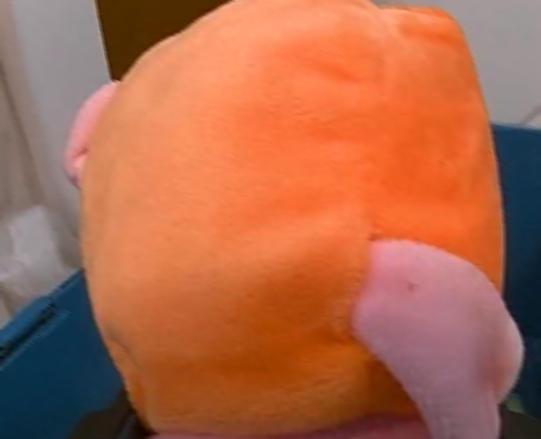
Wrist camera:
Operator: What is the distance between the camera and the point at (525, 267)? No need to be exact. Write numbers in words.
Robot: fifty-six centimetres
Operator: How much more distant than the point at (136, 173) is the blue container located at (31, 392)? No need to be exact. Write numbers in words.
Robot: twenty centimetres
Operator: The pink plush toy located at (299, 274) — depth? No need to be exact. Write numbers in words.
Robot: seven centimetres
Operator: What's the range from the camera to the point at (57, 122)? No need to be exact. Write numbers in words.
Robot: one hundred fifteen centimetres
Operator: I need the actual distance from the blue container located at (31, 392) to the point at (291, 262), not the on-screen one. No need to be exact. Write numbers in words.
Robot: twenty-nine centimetres
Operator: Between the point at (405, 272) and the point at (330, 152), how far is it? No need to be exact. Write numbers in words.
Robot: two centimetres
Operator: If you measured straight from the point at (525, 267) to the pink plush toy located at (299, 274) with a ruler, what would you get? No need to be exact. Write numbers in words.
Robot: fifty-nine centimetres
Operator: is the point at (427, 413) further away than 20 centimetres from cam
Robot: no
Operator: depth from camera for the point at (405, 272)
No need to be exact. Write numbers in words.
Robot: seven centimetres
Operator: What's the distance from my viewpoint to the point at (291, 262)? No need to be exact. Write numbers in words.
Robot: seven centimetres
